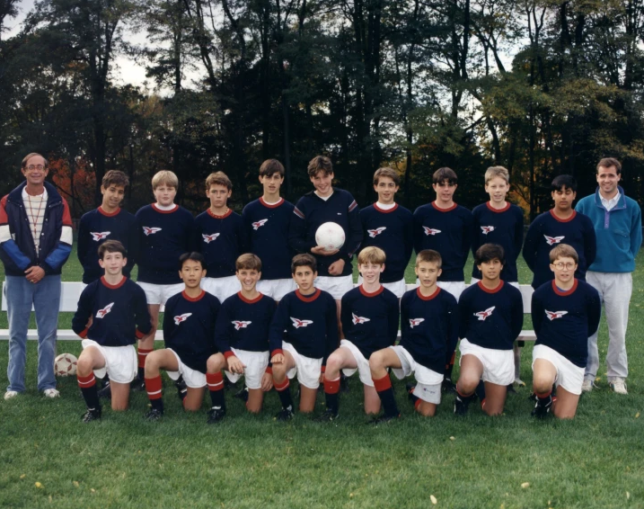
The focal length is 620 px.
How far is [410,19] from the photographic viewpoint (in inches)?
1135

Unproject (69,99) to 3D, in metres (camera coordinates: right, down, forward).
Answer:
(-13.60, -8.35, 33.52)

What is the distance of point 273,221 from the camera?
5781 mm

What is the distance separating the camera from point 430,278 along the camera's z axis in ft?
16.7

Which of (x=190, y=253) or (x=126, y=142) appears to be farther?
(x=126, y=142)

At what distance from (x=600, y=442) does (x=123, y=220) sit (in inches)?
172

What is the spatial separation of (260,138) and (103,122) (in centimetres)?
884

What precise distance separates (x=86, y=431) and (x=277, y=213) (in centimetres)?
245

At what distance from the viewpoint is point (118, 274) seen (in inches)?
210

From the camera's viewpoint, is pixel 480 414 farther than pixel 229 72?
No

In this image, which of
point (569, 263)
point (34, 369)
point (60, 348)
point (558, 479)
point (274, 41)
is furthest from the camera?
point (274, 41)

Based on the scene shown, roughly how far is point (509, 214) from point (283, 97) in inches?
983

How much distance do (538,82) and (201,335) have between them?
29.6 m

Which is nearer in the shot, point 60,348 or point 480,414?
point 480,414

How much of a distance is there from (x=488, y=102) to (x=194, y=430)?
23678 mm

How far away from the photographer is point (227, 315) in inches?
204

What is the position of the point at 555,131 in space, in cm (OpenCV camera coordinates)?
(1133, -595, 3018)

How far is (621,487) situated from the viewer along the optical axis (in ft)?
12.3

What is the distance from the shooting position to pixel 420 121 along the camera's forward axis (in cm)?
2625

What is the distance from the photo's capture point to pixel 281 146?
30.6 meters

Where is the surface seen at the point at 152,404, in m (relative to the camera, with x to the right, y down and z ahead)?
(-1.39, 1.23, 5.10)

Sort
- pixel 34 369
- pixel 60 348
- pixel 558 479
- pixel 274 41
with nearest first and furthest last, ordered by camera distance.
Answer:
1. pixel 558 479
2. pixel 34 369
3. pixel 60 348
4. pixel 274 41

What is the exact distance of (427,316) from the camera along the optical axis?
5.10m
